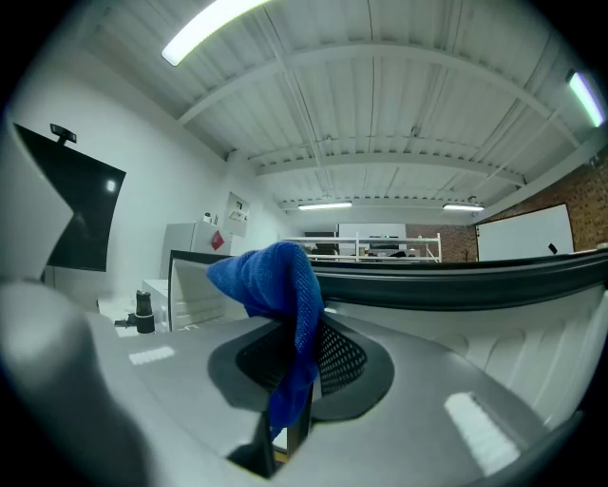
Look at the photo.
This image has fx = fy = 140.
The z-distance from the camera to the spot at x=364, y=192 is 306 centimeters.
Between the spot at x=314, y=359 and the spot at x=192, y=243, the distance is 141 centimeters.
The spot at x=357, y=153 has a depth from the camera of 201 centimeters.
Judging by eye, the spot at x=234, y=251 is 209 centimeters from the camera.
In camera coordinates, the spot at x=314, y=359 has a depth of 9 centimeters.
Measured from the camera, the spot at x=192, y=243 is 107 centimeters away.
The extra depth of the spot at x=336, y=221 over the spot at x=235, y=180 is 159 centimeters.
